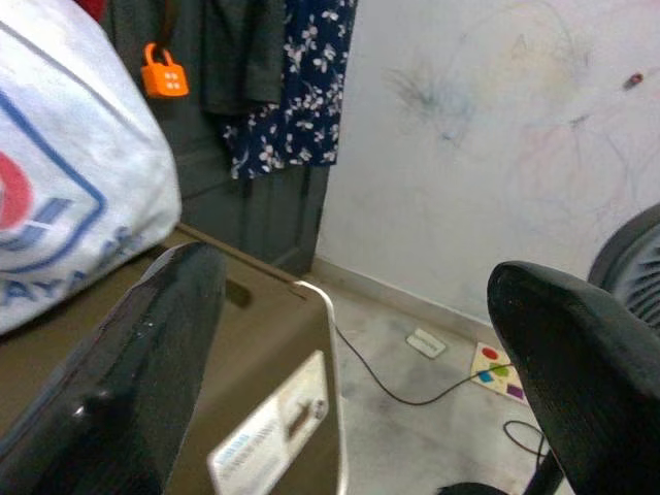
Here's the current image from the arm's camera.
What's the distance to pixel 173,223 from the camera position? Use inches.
12.8 inches from the camera.
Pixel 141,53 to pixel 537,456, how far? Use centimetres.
Straight line: 118.7 centimetres.
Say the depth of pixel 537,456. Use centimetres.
101.3 centimetres or so.
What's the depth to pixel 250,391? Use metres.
I'd estimate 0.228 metres.
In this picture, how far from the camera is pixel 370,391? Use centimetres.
Around 112.0 centimetres.
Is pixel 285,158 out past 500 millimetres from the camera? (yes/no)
yes
